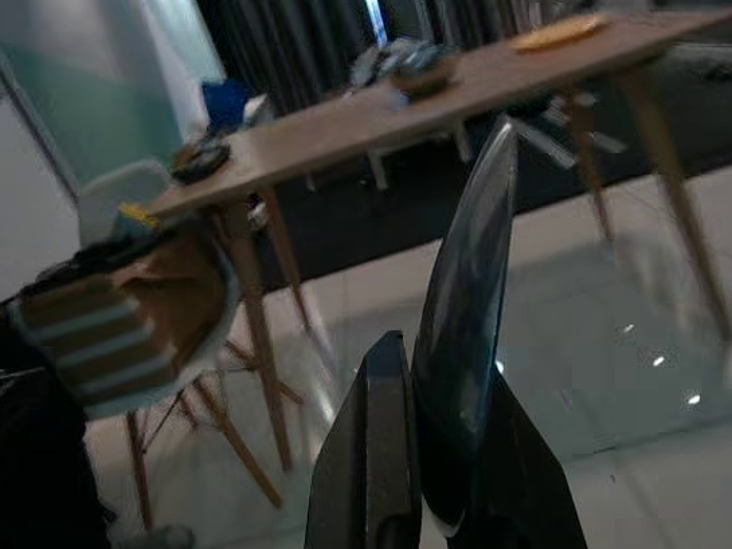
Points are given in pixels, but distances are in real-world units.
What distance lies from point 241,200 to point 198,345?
29.5cm

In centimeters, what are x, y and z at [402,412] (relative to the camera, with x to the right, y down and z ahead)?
(0.5, 2.0, 7.7)

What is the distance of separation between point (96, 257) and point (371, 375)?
102.9 centimetres

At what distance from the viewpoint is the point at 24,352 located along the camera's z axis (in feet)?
2.96

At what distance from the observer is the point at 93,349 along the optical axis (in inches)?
36.20

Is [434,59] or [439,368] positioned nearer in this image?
[439,368]

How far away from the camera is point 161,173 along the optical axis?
1.16 m

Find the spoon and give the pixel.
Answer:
[469,274]

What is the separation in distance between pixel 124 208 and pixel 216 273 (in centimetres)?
22.6

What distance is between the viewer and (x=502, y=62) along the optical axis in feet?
3.72

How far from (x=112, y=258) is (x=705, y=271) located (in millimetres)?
1182

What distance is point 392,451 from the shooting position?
7.2 cm

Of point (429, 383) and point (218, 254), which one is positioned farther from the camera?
point (218, 254)

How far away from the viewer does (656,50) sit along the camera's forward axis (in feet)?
2.96

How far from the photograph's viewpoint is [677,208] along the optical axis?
1103mm

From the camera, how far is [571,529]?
0.07m

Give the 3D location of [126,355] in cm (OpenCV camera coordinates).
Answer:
(-41.3, 13.9, 92.9)
